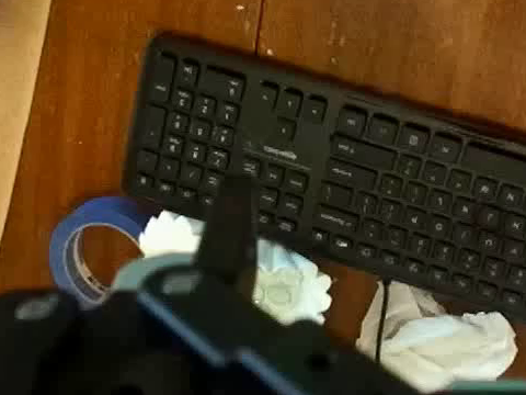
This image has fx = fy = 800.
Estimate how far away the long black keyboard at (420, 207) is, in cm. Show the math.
Real size ≈ 13.3 cm
Opposite edges: (399, 280), (448, 116)
Size in the image = √((448 - 399)² + (280 - 116)²) = 171 px
Depth = focal length · real size / size in the image = 800 · 13.3 / 171 = 62.2 cm
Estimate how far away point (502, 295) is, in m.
0.596
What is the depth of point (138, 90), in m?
0.624
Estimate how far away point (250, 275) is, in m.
0.142
